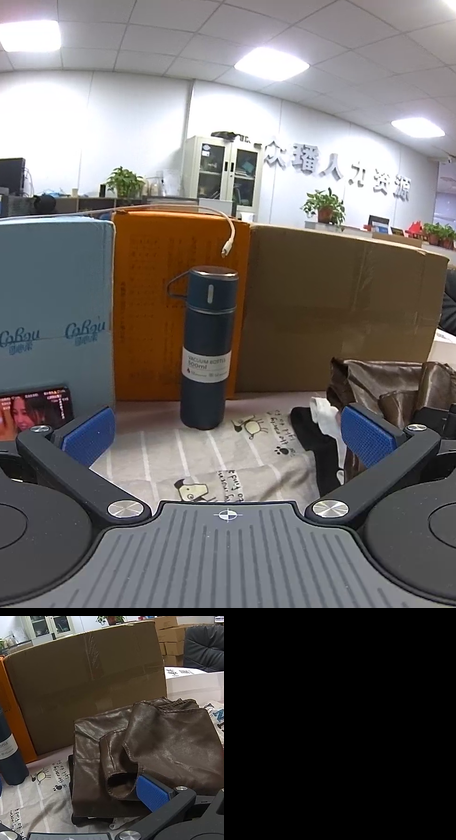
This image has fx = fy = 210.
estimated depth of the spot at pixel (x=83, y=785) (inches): 12
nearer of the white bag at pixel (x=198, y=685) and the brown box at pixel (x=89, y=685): brown box
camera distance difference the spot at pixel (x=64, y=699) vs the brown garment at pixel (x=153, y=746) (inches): 8
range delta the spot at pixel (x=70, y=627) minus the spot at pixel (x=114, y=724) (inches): 122
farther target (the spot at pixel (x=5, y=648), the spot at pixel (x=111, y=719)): spot at pixel (x=5, y=648)
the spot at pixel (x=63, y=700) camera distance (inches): 21
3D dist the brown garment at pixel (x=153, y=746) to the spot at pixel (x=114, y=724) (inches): 4
